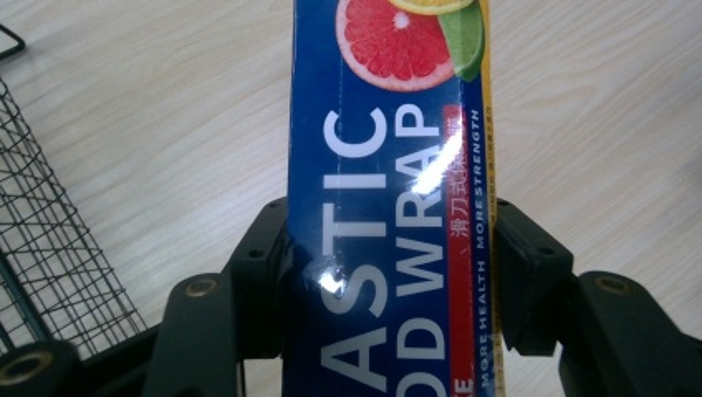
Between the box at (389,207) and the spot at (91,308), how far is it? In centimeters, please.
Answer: Roughly 24.3 cm
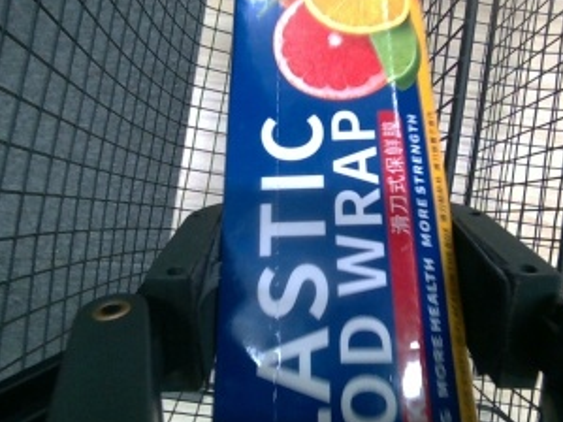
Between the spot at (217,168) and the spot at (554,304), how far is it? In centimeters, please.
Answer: Roughly 25.0 cm
